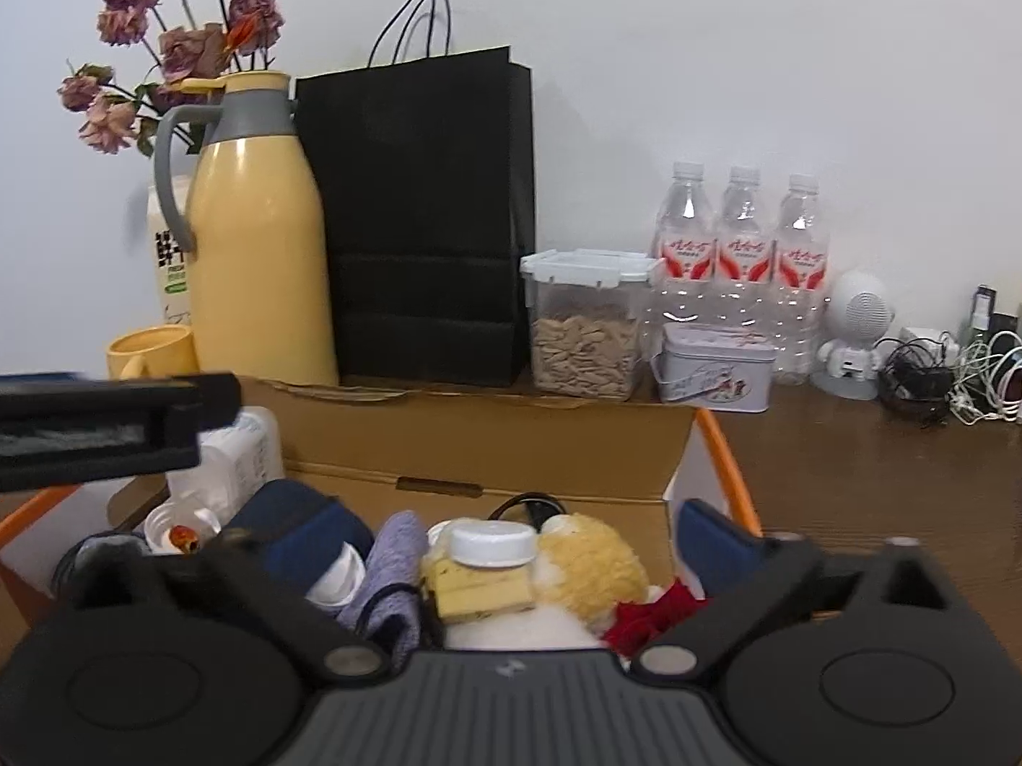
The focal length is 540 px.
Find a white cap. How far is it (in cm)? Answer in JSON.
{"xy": [481, 544], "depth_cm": 17.0}
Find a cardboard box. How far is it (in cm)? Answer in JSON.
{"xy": [433, 453], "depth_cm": 34.4}
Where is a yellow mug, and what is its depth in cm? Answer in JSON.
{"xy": [152, 352], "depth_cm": 40.3}
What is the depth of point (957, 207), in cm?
45.3
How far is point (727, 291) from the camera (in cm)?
51.4
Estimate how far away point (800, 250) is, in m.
0.48
